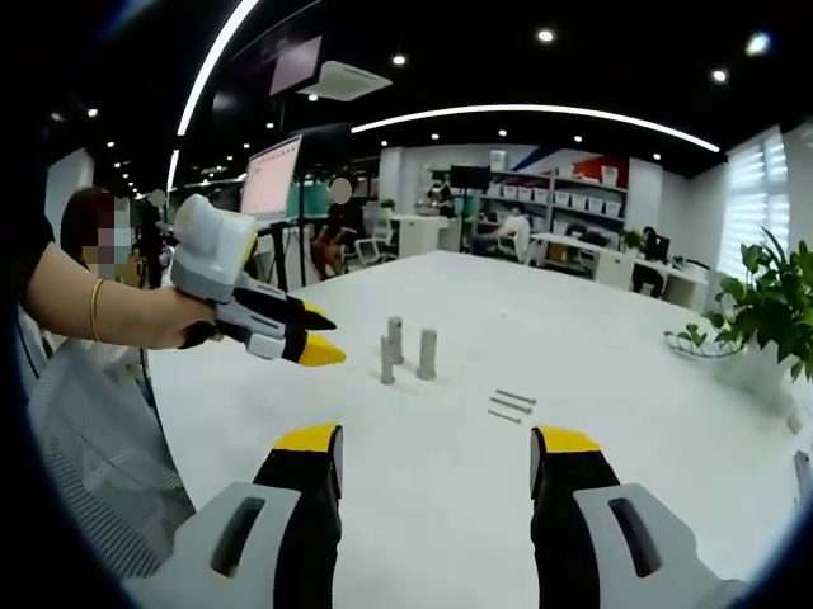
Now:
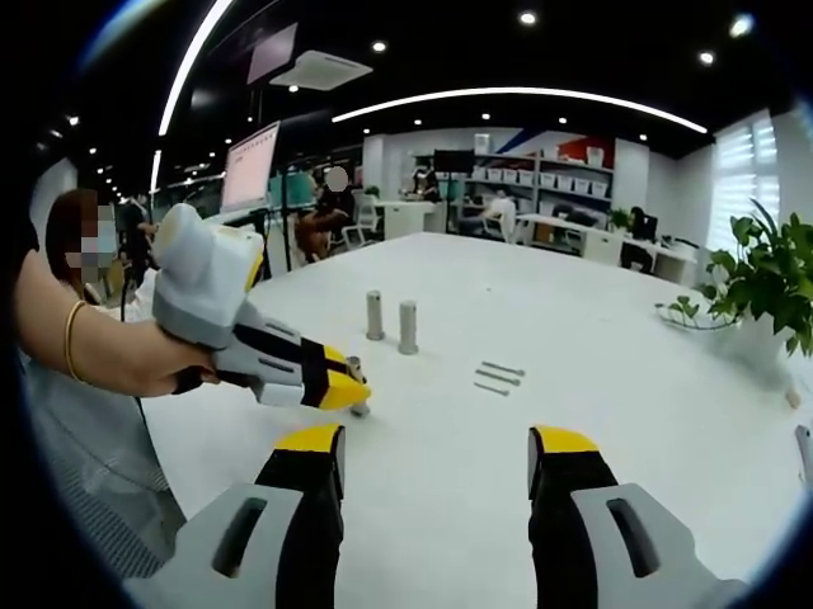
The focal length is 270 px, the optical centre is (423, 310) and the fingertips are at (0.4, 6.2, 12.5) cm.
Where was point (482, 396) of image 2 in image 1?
[495, 423]
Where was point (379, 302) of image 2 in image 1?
[400, 328]
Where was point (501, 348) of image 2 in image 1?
[514, 374]
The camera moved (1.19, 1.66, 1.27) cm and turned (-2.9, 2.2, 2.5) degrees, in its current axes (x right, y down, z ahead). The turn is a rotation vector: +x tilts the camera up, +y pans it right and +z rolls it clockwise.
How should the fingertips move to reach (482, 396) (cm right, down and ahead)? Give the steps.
Same point in image 1: (495, 423)
Lens distortion: small
With the camera's turn undone = (495, 423) rotated by (2.9, -2.2, -2.5) degrees = (487, 403)
Shift in y = 403 − 396 = 7 px, too small to triangulate
Depth by eye ≈ 26.2 cm
Right of the camera ≈ 6.0 cm
Down from the camera ≈ 8.8 cm
From the fingertips = (right, down, depth) − fingertips = (6.0, 8.8, 26.2) − (0.4, 6.2, 12.5) = (5.6, 2.6, 13.7) cm
Would the fingertips close on that exact spot? no
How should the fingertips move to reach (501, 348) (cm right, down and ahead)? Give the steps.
Same point in image 1: (514, 374)
Lens distortion: small
With the camera's turn undone = (514, 374) rotated by (2.9, -2.2, -2.5) degrees = (504, 355)
Shift in y = 355 − 348 = 7 px, too small to triangulate
Depth by eye ≈ 34.5 cm
Right of the camera ≈ 10.3 cm
Down from the camera ≈ 5.0 cm
From the fingertips = (right, down, depth) − fingertips = (10.3, 5.0, 34.5) − (0.4, 6.2, 12.5) = (9.9, -1.2, 22.0) cm
Would the fingertips close on that exact spot? no
